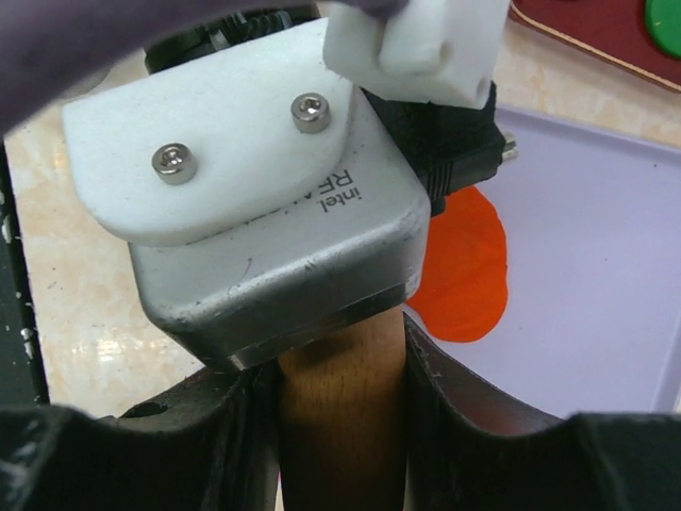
| depth order the spot at (532, 428) vs the spot at (522, 81) - farther | The spot at (522, 81). |
| distance camera to the spot at (216, 472) | 0.065 meters. |
| the spot at (12, 333) distance from viewpoint | 0.259 meters. |
